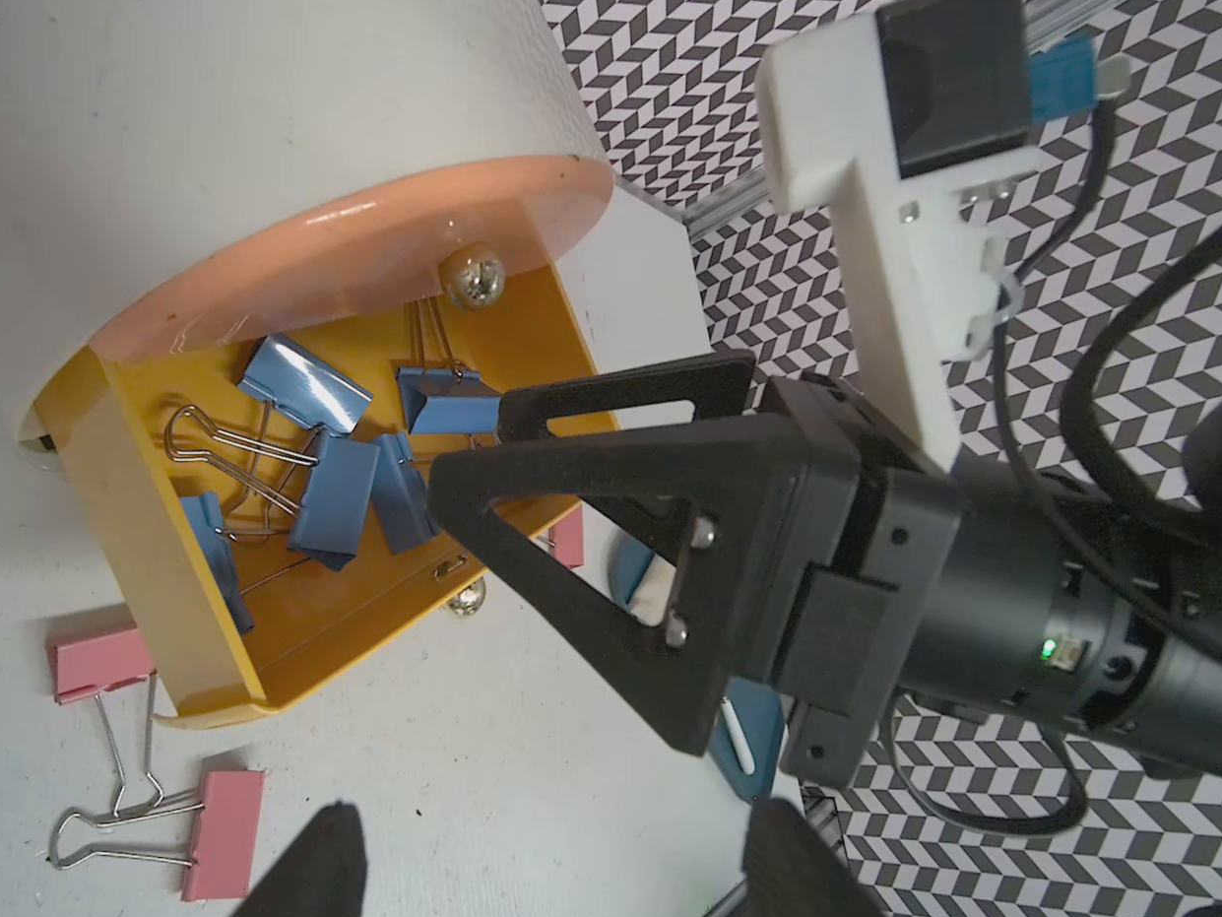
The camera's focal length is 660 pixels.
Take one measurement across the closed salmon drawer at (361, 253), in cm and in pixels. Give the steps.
Physical size ≈ 17.3 cm
Endpoints: (105, 323), (612, 185)
Size in pixels = √((612 − 105)² + (323 − 185)²) = 525 px
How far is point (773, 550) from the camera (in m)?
0.131
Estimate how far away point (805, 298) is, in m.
0.825
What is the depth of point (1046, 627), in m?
0.140
